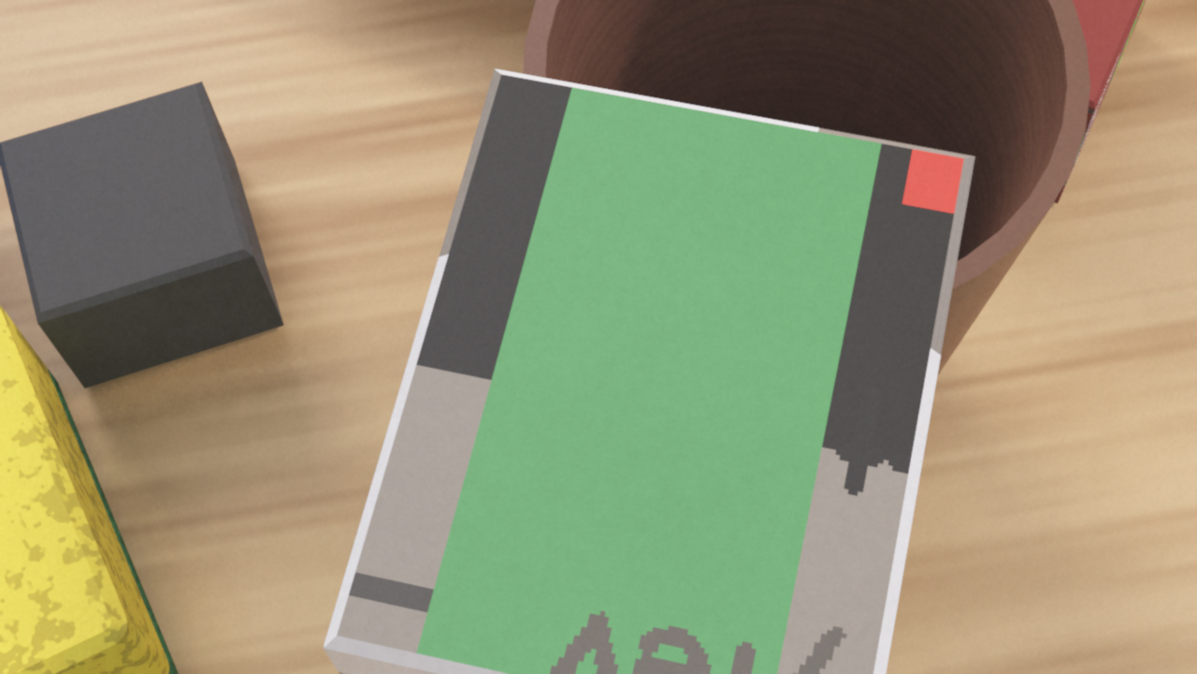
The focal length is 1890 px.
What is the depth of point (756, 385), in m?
0.128
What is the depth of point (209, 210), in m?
0.326
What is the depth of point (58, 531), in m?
0.297
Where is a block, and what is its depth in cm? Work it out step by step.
Location: (137, 236)
Opposite edges: (97, 112), (171, 360)
Size in the image = sqrt((171 - 97)**2 + (360 - 112)**2) = 259 px
Physical size ~ 4.6 cm
Distance = focal length * physical size / size in the image = 1890 * 4.6 / 259 = 33.6 cm
